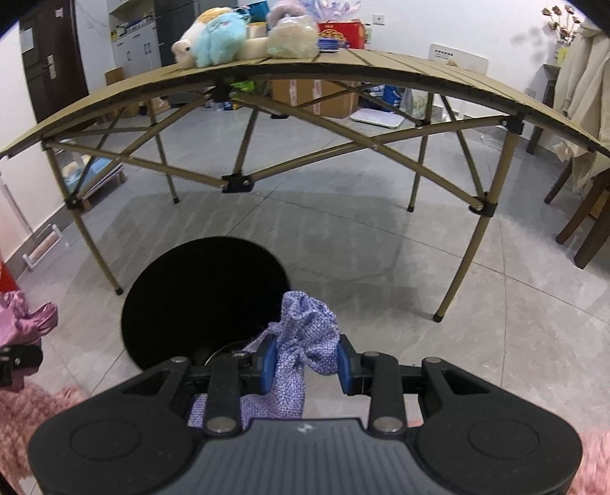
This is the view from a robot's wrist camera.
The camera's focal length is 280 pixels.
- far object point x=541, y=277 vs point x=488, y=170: point x=488, y=170
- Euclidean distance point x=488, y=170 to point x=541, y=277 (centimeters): 74.4
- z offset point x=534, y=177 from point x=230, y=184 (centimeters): 77.8
